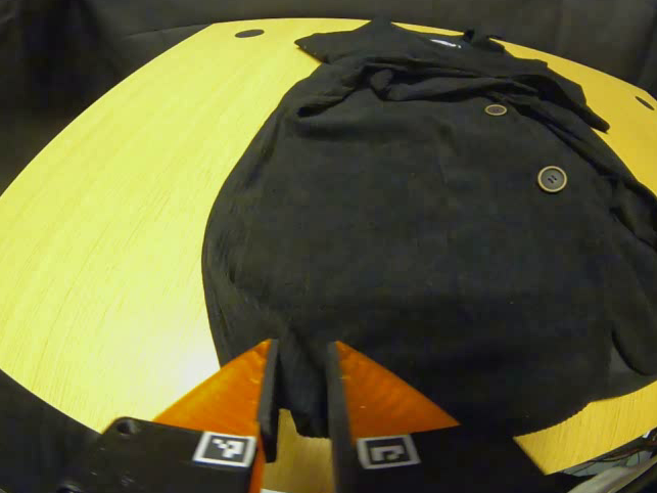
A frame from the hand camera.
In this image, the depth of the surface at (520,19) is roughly 17 inches.
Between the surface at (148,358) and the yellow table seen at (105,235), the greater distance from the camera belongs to the yellow table seen at (105,235).
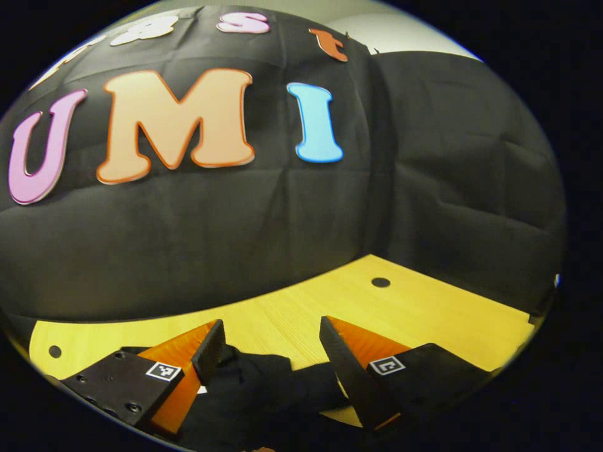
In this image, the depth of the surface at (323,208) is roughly 22 inches.
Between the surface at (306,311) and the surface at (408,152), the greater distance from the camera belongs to the surface at (408,152).
